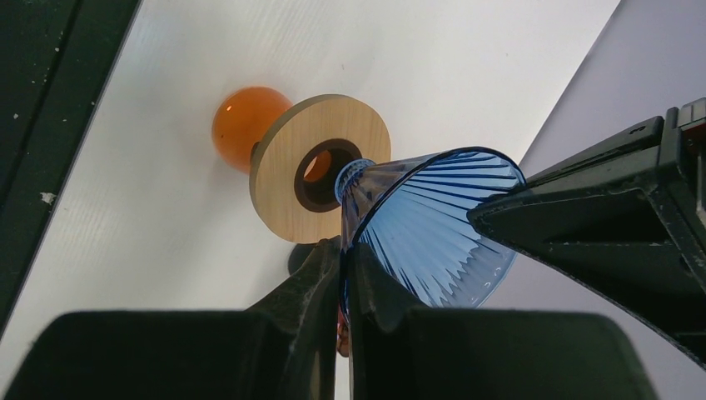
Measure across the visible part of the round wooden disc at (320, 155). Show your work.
Physical size ≈ 11.2 cm
Opposite edges: (271, 230), (357, 101)
Apparent size = √((357 - 271)² + (230 - 101)²) = 155 px
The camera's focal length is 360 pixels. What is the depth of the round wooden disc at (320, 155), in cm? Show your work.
Distance = focal length · physical size / apparent size = 360 · 11.2 / 155 = 26.0 cm
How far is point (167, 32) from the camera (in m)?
0.294
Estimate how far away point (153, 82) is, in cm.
30.4
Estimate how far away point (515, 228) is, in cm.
15.6
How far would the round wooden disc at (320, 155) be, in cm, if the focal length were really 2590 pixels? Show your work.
Distance = focal length · physical size / apparent size = 2590 · 11.2 / 155 = 187.1 cm
